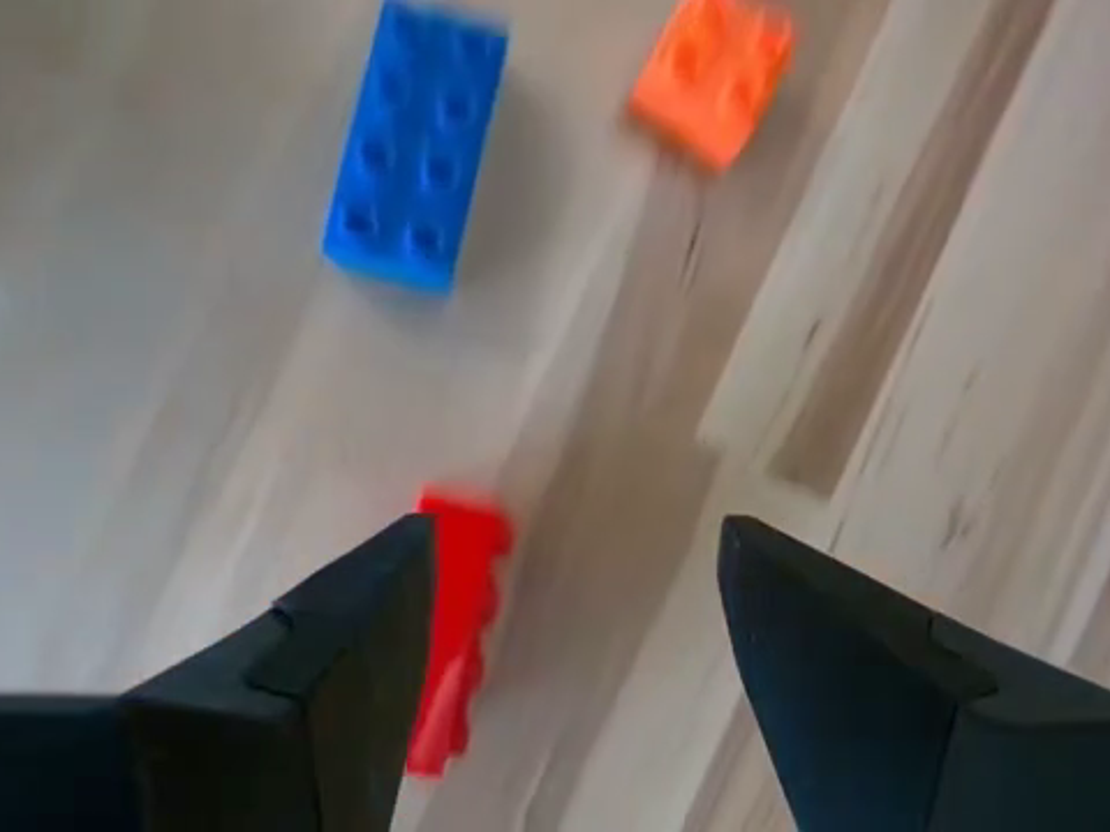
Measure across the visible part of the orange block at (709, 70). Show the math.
True size ≈ 3.1 cm
Opposite edges: (656, 43), (769, 102)
Size in the image = sqrt((769 - 656)^2 + (102 - 43)^2) = 127 px
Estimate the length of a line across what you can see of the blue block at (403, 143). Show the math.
True size ≈ 3.1 cm
Opposite edges: (347, 129), (479, 162)
Size in the image = sqrt((479 - 347)^2 + (162 - 129)^2) = 136 px
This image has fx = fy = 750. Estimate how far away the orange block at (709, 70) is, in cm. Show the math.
Distance from the camera = focal length * true size / size in the image = 750 * 3.1 / 127 = 18.3 cm
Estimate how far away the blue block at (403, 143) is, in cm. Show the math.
Distance from the camera = focal length * true size / size in the image = 750 * 3.1 / 136 = 17.1 cm
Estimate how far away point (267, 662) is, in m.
0.06
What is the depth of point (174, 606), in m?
0.19
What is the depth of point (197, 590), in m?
0.19
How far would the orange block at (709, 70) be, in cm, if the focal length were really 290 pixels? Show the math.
Distance from the camera = focal length * true size / size in the image = 290 * 3.1 / 127 = 7.1 cm
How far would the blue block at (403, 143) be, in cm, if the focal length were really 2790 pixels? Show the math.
Distance from the camera = focal length * true size / size in the image = 2790 * 3.1 / 136 = 63.6 cm
